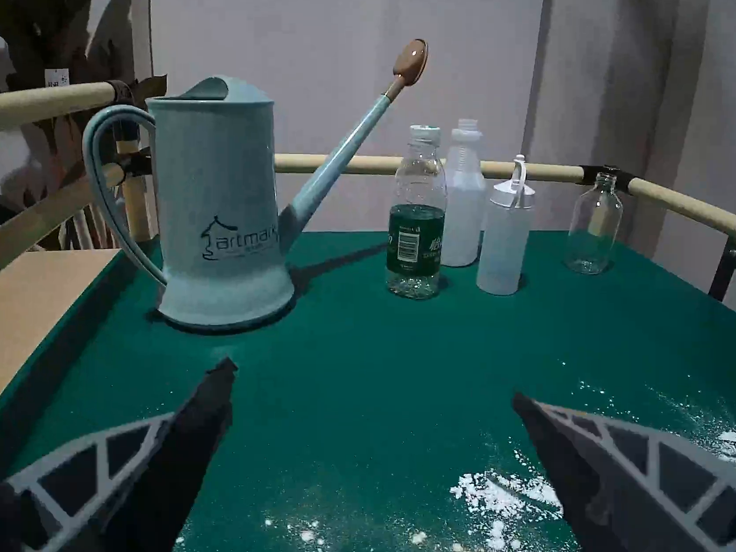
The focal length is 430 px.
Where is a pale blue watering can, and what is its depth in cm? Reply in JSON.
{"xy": [224, 235], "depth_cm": 37.1}
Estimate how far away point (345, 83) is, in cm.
148.6
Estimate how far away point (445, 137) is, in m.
1.469
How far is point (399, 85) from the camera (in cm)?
51.3
